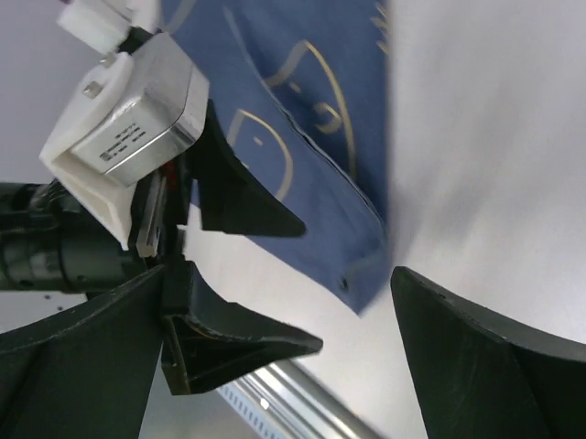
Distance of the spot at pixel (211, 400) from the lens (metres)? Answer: 0.584
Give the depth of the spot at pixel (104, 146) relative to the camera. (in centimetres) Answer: 11.5
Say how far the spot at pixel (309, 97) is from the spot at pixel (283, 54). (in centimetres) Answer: 6.2
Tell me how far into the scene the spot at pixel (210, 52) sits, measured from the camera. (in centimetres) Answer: 46.3
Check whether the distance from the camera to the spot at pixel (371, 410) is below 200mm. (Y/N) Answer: N
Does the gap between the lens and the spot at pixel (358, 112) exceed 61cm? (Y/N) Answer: N
